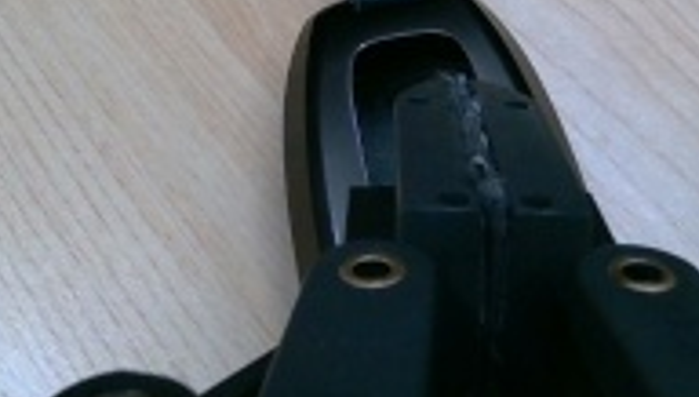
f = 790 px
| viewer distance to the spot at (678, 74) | 13 cm |
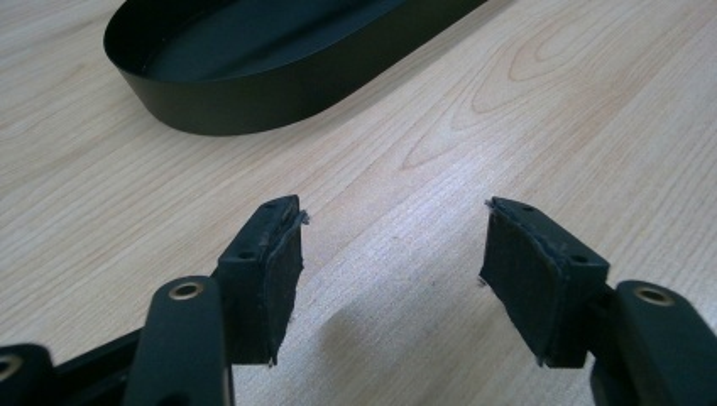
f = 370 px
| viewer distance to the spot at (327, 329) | 12 cm |
